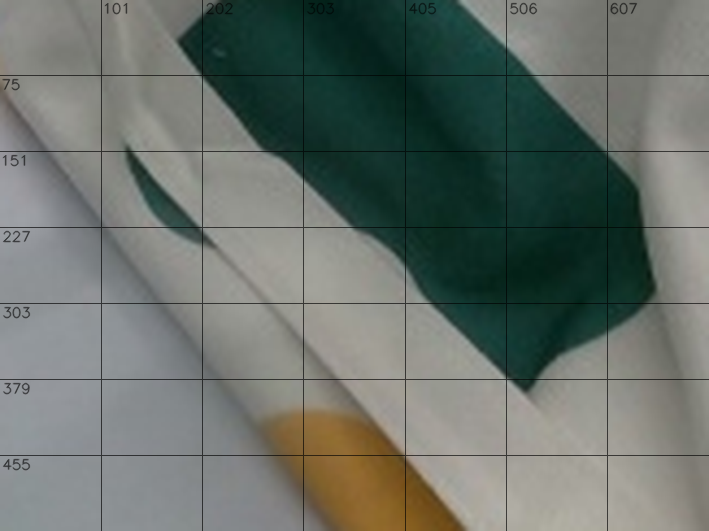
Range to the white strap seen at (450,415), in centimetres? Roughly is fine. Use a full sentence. The white strap seen at (450,415) sits 17 centimetres from the camera.
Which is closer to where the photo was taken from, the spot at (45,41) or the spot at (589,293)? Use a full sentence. Between the spot at (589,293) and the spot at (45,41), the nearer to the camera turns out to be the spot at (589,293).
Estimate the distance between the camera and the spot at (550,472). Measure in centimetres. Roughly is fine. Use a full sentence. The spot at (550,472) lies at roughly 17 centimetres from the camera.
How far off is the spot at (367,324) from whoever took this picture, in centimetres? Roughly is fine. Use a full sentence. The camera depth at the spot at (367,324) is 18 centimetres.
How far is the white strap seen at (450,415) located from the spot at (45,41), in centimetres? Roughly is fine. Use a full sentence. The straight-line distance between the white strap seen at (450,415) and the spot at (45,41) is 13 centimetres.
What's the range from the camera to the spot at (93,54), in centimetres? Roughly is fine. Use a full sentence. The spot at (93,54) appears at a camera distance of 20 centimetres.
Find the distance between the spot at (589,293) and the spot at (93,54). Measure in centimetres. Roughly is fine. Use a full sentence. distance from the spot at (589,293) to the spot at (93,54) is roughly 11 centimetres
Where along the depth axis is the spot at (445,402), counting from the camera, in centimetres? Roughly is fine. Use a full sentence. From where the picture was taken, the spot at (445,402) is about 18 centimetres away.
